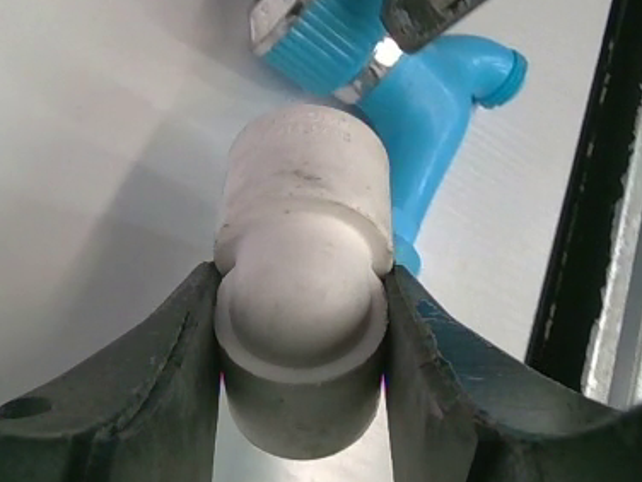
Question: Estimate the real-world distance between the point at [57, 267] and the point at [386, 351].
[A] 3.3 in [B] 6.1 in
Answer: [A] 3.3 in

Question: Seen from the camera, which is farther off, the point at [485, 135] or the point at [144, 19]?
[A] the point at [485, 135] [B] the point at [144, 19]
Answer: [A] the point at [485, 135]

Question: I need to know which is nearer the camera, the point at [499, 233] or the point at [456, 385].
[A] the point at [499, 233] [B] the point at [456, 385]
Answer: [B] the point at [456, 385]

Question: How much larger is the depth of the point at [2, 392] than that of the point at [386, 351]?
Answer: 0.9 in

